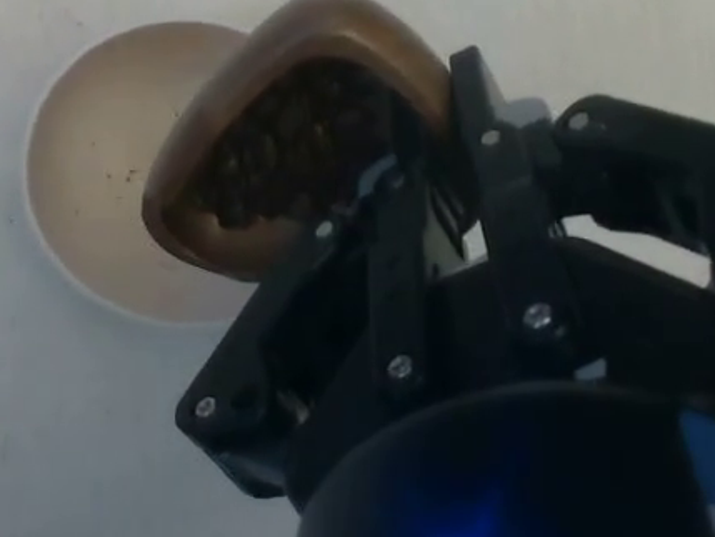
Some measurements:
distance the spot at (137, 336) and the bowl seen at (102, 195)
Answer: 3 inches
Is the camera more than 40 inches away from the spot at (214, 312)? Reply YES or NO.
Answer: NO
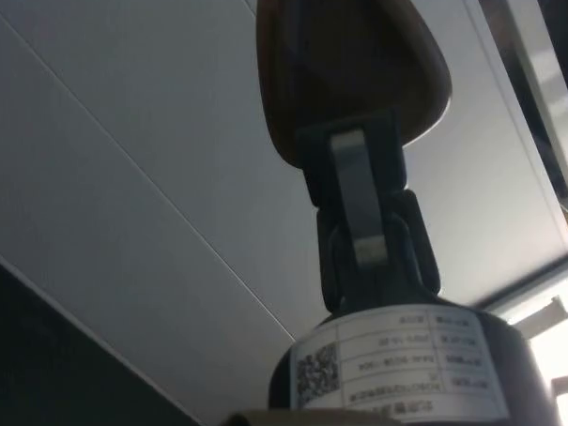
distance the spot at (116, 204) and the spot at (242, 141)
Answer: 13 inches
Is the camera more than 90 inches away from the spot at (116, 204)? Reply YES or NO.
Answer: NO
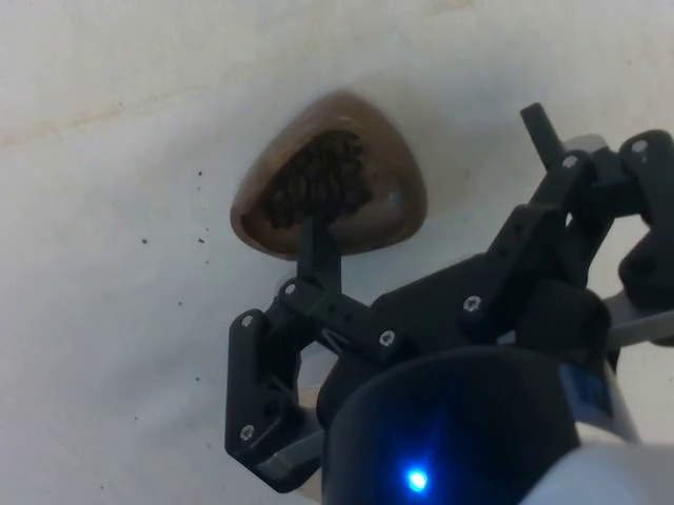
distance the cup seen at (363, 146) and the spot at (519, 88)
Answer: 3 inches
Is the camera more than 7.5 inches away from the cup seen at (363, 146)? Reply YES or NO.
Answer: YES
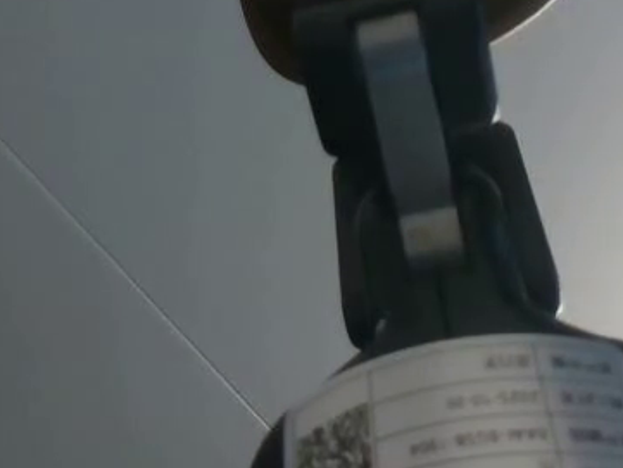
distance the spot at (535, 99) and the spot at (252, 118)
Answer: 13 inches
Is the camera more than 90 inches away from the spot at (247, 199)? Reply YES or NO.
Answer: NO
